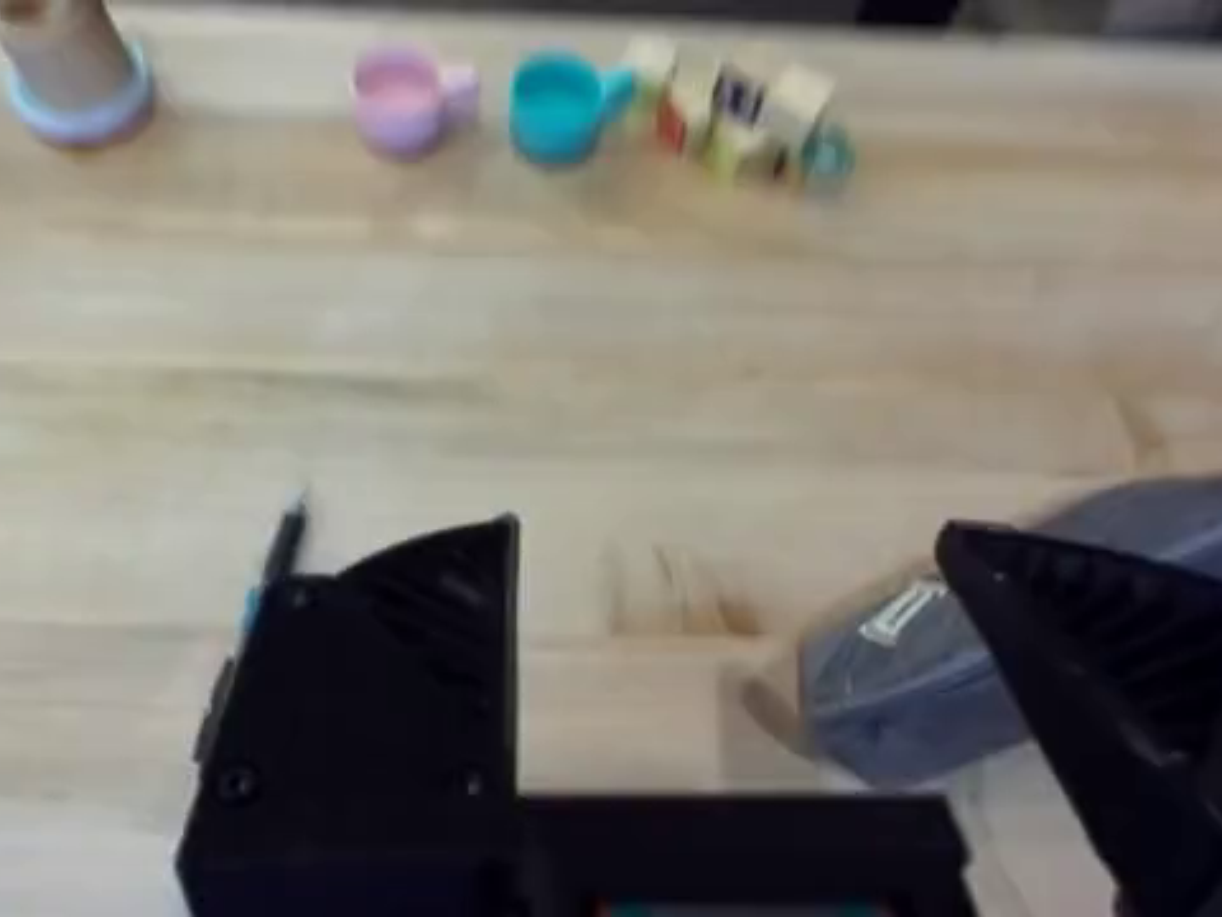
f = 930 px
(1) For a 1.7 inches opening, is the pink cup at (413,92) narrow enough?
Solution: No
